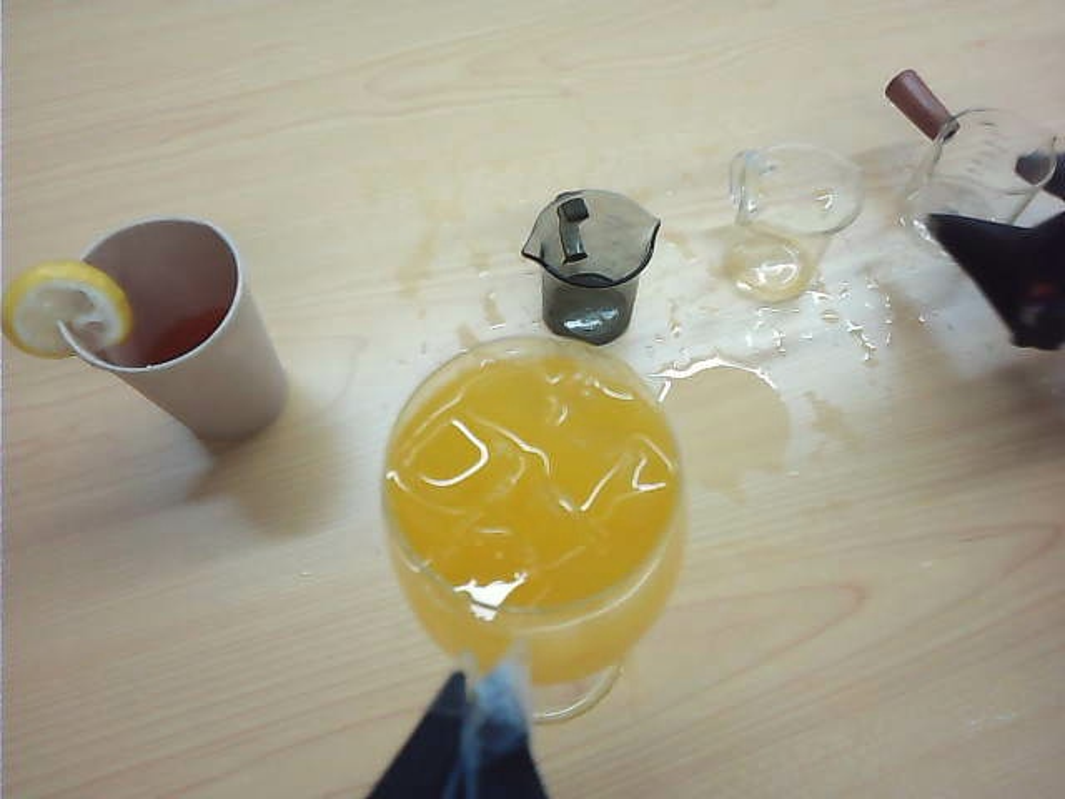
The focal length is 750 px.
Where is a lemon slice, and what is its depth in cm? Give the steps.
Location: (75, 295)
Edge pixels: (66, 262), (66, 353)
Size in the image = 353 - 262 = 91 px
Real size: about 3.7 cm
Distance from the camera = focal length * real size / size in the image = 750 * 3.7 / 91 = 30.5 cm
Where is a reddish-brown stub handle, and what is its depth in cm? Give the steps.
Location: (907, 92)
Edge pixels: (894, 77), (942, 126)
Size in the image = sqrt((942 - 894)^2 + (126 - 77)^2) = 69 px
Real size: about 4.0 cm
Distance from the camera = focal length * real size / size in the image = 750 * 4.0 / 69 = 43.5 cm
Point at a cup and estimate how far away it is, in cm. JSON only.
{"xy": [197, 353], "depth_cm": 29.5}
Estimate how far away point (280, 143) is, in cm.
47.0
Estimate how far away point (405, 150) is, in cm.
46.8
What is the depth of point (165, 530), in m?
0.36
